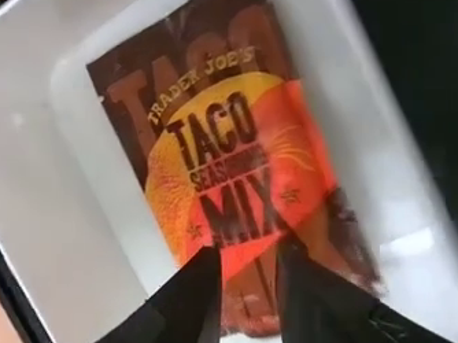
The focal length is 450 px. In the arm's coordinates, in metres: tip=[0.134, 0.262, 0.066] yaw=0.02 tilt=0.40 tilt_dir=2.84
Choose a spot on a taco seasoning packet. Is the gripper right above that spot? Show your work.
Taco seasoning packet: at (239, 183)
Where the gripper would land: (297, 203)
Offset right in the picture ≈ -0.023 m
Offset up in the picture ≈ 0.005 m
Picture right, in the arm's axes = (cos(yaw), sin(yaw)) = (cos(0.02), sin(0.02)) = (1.000, 0.020)
Picture up, in the arm's axes = (-sin(yaw), cos(yaw)) = (-0.020, 1.000)
Move = offset right * picture right + offset up * picture up = -0.023 * (1.000, 0.020) + 0.005 * (-0.020, 1.000) = (-0.023, 0.005) m
New position = tip + move = (0.134, 0.262) + (-0.023, 0.005) = (0.111, 0.267) m
Length of the move = sqrt((-0.023)^2 + 0.005^2) = 0.024 m
Lined up (within 0.02 m)? 0.024 >= 0.02, so no
